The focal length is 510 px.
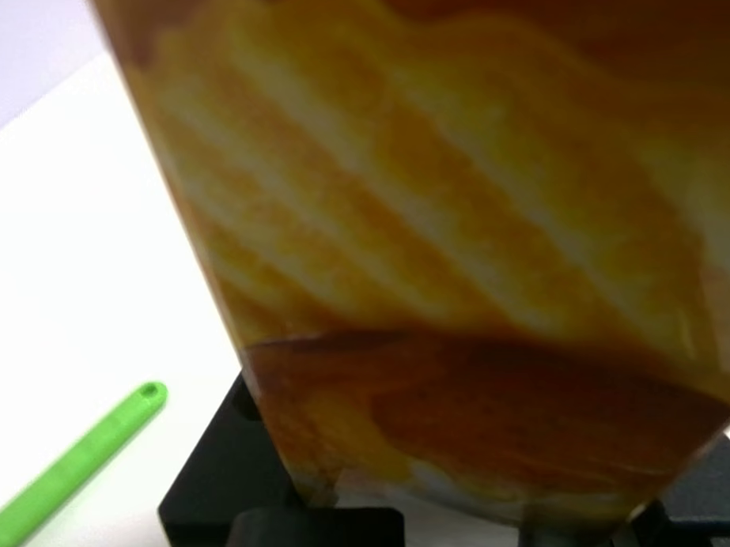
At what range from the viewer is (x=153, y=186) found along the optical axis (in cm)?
31.3

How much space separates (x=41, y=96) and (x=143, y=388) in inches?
10.59

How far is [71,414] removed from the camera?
0.218 metres

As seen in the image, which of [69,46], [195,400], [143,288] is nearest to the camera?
[195,400]

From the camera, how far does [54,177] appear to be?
0.317 meters

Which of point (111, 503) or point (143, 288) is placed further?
point (143, 288)

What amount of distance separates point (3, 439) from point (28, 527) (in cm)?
4.6

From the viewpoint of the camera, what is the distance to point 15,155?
0.331m

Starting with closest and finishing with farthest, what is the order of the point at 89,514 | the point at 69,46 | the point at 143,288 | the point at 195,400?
the point at 89,514 < the point at 195,400 < the point at 143,288 < the point at 69,46

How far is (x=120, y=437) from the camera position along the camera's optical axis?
204mm

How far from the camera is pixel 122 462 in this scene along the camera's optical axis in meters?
0.204

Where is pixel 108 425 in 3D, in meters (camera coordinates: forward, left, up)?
(0.204, 0.101, -0.060)

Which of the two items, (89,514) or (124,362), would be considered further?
(124,362)

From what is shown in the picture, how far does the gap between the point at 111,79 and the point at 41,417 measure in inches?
10.98

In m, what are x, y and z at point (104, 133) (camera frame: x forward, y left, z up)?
(0.347, 0.173, 0.093)

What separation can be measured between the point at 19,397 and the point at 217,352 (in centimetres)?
8.3

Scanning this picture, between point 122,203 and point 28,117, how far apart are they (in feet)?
0.408

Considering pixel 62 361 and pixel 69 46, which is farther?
pixel 69 46

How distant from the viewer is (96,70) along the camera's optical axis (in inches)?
15.81

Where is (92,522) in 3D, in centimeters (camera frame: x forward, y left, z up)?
(19.0, 9.9, -9.1)

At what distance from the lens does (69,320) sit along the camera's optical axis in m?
0.249

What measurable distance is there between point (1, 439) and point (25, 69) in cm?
26.6

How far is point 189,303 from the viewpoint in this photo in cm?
25.6
